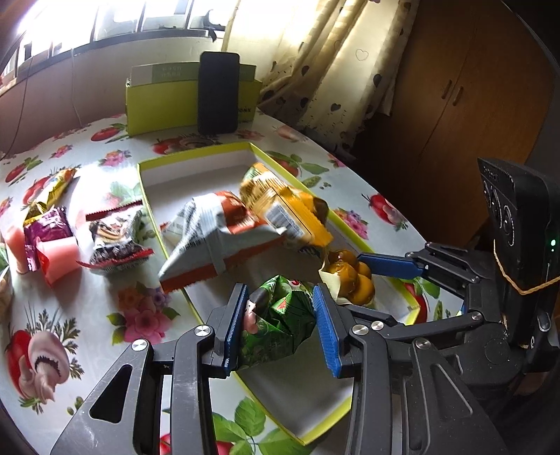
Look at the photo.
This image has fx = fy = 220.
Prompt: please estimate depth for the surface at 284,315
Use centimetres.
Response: Around 10.9 centimeters.

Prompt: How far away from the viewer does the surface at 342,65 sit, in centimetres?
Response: Looks like 59.9 centimeters.

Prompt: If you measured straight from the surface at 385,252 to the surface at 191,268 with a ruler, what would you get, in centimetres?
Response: Just about 22.5 centimeters.

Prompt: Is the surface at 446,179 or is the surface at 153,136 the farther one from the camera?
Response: Probably the surface at 446,179.

